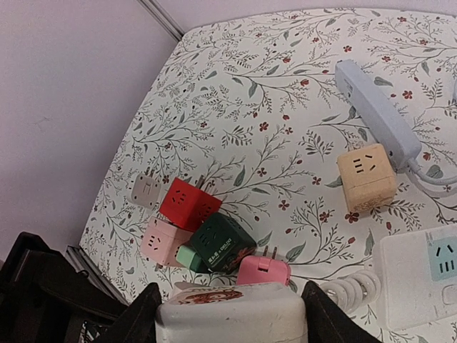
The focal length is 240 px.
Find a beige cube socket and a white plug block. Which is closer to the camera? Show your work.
Beige cube socket: at (365, 169), depth ≈ 22.8 cm
White plug block: at (145, 189), depth ≈ 41.9 cm
Depths: 22.8 < 41.9
Answer: beige cube socket
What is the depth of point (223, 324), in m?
0.072
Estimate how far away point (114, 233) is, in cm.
47.6
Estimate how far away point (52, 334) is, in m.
0.087
